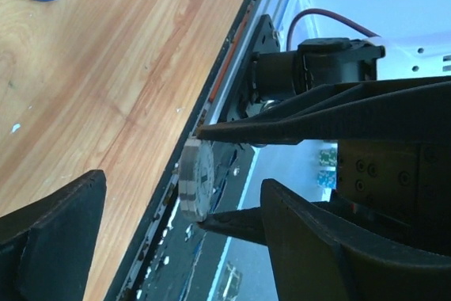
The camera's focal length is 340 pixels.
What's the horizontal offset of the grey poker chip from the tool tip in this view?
right: 0.7 cm
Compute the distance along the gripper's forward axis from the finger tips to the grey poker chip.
0.6 cm
